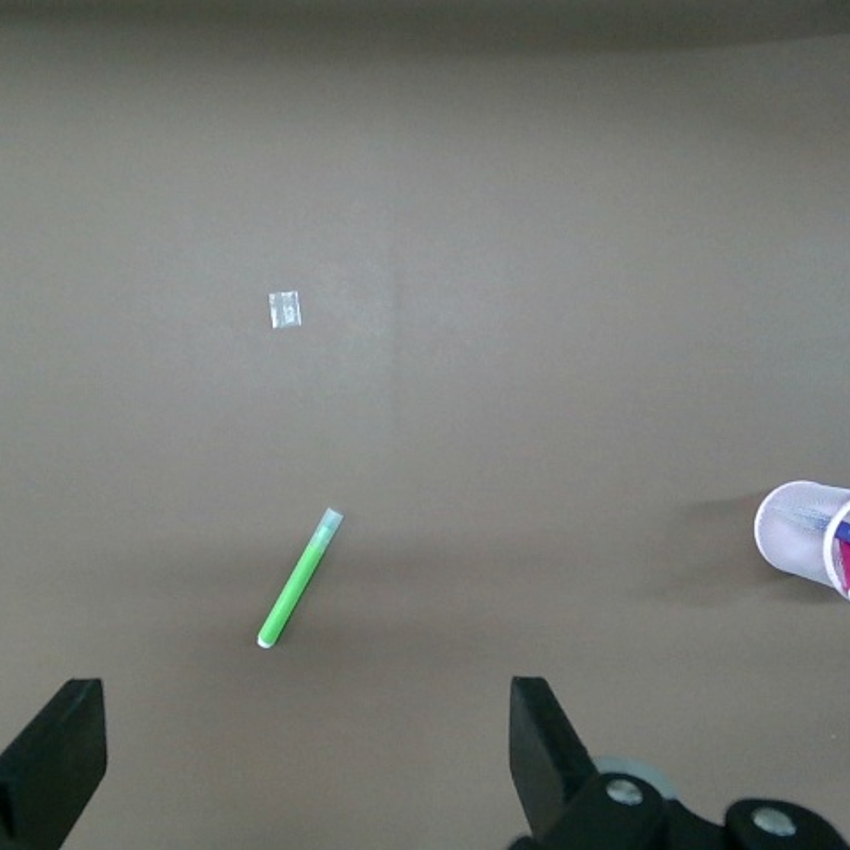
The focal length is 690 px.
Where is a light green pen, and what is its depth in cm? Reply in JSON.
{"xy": [294, 588], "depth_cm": 58.9}
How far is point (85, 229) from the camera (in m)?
0.580
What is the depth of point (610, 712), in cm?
60.4
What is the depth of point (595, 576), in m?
0.598
